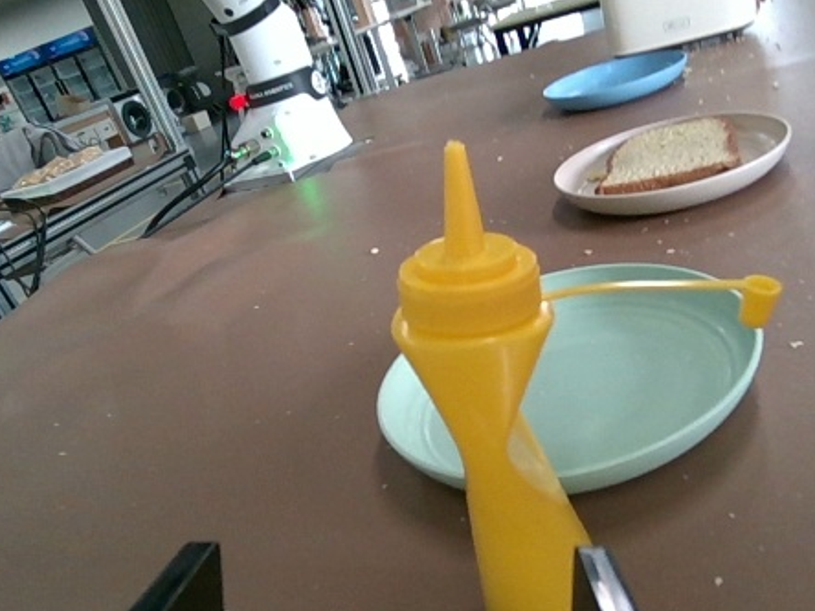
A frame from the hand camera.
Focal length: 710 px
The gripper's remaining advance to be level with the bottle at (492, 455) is 29 mm.
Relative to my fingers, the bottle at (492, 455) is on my right.
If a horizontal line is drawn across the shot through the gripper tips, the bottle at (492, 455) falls above it.
